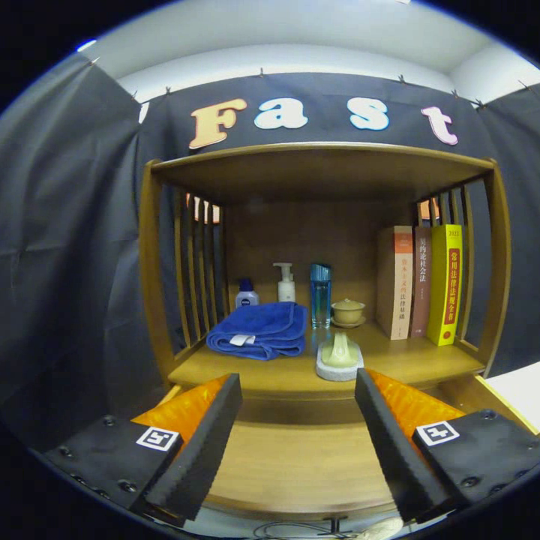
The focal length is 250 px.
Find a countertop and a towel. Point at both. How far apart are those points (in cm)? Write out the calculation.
Countertop: pixel (406, 359), depth ≈ 39.3 cm
Towel: pixel (259, 330), depth ≈ 45.7 cm
Difference in the image plane ≈ 27.8 cm
Depth difference = 45.7 - 39.3 = 6.4 cm
Distance = √(difference in the image plane² + depth difference²) = √(27.8² + 6.4²) = 28.5 cm
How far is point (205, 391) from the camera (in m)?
0.116
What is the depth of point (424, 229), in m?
0.463
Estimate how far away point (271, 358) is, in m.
0.429
